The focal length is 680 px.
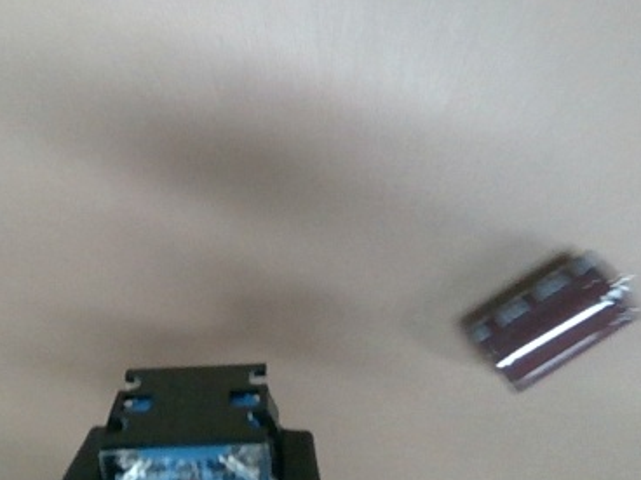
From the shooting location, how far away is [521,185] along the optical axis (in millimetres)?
263

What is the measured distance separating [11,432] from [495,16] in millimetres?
256

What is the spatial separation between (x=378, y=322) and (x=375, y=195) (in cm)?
5.1

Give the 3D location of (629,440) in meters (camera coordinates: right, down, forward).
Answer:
(0.125, 0.082, 0.290)

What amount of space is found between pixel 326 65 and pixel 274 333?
0.11m

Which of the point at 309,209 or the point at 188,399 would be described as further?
the point at 309,209

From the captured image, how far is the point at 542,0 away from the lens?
24.8 centimetres

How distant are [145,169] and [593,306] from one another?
17.1cm

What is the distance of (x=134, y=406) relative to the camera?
0.490 ft

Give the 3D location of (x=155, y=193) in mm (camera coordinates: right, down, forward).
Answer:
(-64, -18, 257)

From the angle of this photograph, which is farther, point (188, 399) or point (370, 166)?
point (370, 166)

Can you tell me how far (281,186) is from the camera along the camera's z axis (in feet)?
0.85

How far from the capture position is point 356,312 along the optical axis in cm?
27.2

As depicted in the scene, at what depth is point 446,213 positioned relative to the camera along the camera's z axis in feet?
0.87

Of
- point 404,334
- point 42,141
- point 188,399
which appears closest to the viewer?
point 188,399

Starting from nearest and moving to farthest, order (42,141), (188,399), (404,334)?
(188,399), (42,141), (404,334)

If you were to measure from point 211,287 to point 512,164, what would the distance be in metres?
0.12

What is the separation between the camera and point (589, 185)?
0.867 ft

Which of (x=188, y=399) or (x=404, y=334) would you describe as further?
(x=404, y=334)

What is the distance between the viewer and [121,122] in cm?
25.0

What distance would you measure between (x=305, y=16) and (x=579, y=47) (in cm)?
10.0

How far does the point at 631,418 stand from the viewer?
0.29 metres

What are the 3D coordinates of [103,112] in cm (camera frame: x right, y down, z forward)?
(-8.3, -4.9, 24.9)
